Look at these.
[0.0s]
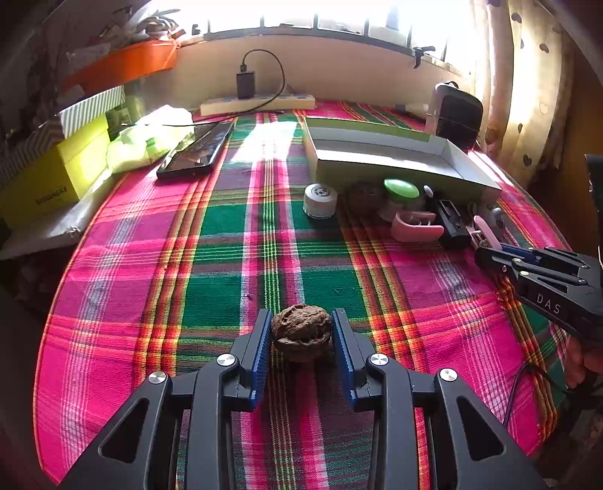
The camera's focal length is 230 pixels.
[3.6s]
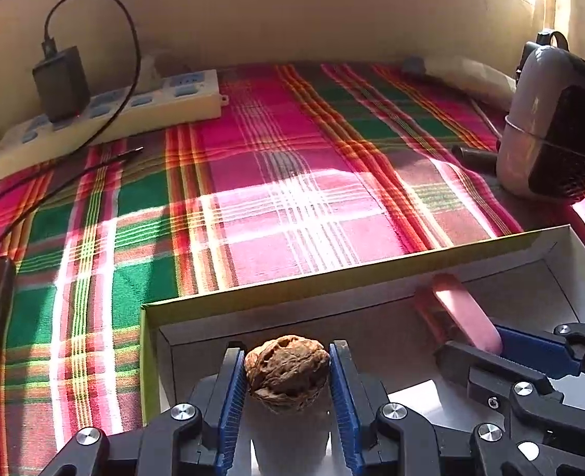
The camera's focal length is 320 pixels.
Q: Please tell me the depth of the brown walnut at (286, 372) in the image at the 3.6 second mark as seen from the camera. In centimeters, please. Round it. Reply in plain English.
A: 10 centimeters from the camera.
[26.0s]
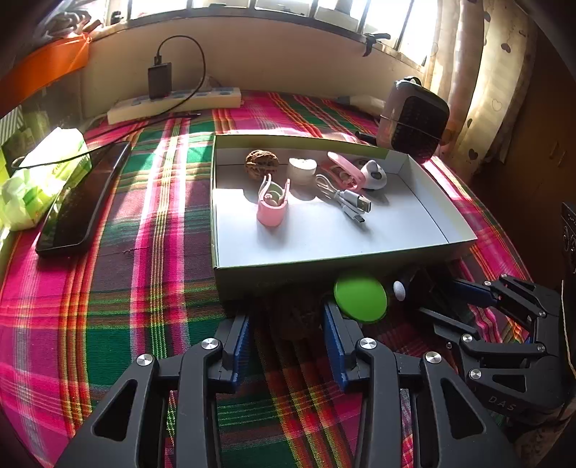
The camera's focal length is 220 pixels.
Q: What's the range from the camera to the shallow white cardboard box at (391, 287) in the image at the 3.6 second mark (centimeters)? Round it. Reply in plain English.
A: The camera is 14 centimeters from the shallow white cardboard box at (391, 287) in the image at the 3.6 second mark.
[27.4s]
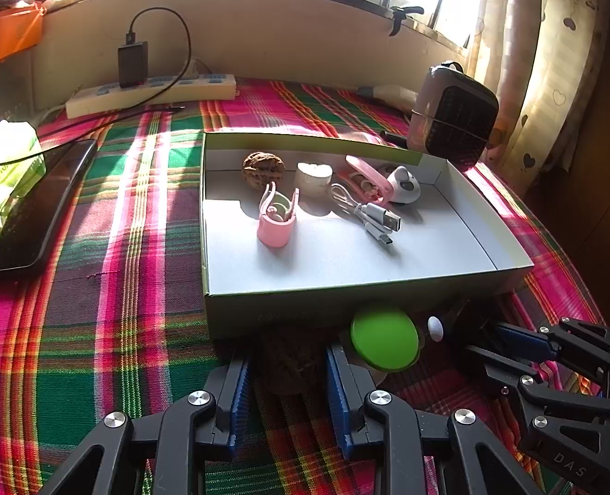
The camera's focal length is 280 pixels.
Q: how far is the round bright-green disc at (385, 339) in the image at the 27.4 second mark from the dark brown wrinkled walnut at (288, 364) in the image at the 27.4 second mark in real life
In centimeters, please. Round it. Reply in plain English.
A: Just about 4 centimeters.
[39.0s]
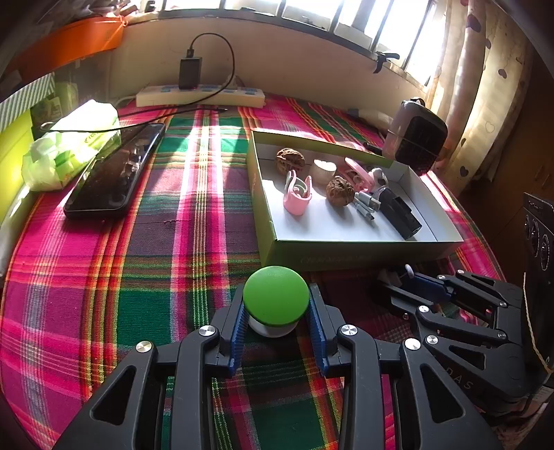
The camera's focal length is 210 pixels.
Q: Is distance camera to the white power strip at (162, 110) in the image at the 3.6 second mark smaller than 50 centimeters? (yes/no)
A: yes
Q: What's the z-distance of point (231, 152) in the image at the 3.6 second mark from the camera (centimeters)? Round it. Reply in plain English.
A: About 23 centimeters.
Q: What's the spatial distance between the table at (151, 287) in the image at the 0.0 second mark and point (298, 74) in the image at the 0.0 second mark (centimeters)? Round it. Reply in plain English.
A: Roughly 61 centimeters.
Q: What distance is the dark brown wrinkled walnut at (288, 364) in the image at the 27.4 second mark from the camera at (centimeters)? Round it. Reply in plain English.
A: Around 10 centimeters.
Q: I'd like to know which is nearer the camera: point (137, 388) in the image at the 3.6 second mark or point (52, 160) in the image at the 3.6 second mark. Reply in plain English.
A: Point (137, 388) in the image at the 3.6 second mark is in front.
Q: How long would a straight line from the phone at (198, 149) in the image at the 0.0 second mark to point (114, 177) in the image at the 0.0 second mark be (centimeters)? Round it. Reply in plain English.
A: I'd say 14 centimeters.
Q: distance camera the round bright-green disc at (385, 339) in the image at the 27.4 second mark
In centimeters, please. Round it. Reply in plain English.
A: It's about 11 centimeters away.
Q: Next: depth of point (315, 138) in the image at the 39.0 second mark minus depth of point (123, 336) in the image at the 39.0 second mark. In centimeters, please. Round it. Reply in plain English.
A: by 22 centimeters
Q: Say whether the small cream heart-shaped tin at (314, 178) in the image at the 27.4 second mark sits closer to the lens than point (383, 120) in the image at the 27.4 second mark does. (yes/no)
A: yes
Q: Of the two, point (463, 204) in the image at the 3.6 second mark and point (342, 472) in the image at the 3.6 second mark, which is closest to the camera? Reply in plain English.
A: Closer: point (342, 472) in the image at the 3.6 second mark
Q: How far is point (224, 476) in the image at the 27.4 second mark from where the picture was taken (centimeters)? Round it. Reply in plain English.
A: Roughly 8 centimeters from the viewpoint.
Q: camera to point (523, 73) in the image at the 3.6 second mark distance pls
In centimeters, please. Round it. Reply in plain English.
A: I'd estimate 17 centimeters.
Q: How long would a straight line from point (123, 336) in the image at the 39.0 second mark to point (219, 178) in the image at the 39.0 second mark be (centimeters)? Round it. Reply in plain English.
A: That's roughly 16 centimeters.
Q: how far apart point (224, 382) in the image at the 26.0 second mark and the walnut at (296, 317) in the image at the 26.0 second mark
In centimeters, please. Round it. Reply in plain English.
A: That's roughly 5 centimeters.
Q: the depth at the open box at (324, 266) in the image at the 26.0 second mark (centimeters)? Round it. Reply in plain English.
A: It's roughly 12 centimeters from the lens.
